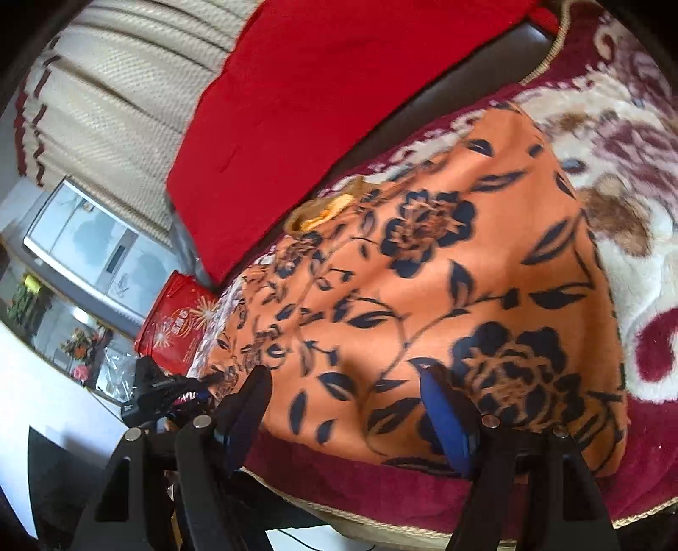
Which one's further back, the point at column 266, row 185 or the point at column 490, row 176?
The point at column 266, row 185

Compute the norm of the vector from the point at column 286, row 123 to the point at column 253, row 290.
Around 40.6 centimeters

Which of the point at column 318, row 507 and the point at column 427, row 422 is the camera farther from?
The point at column 318, row 507

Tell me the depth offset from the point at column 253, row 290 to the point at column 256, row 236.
Around 33.9 centimeters

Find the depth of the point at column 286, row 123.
Around 48.6 centimeters

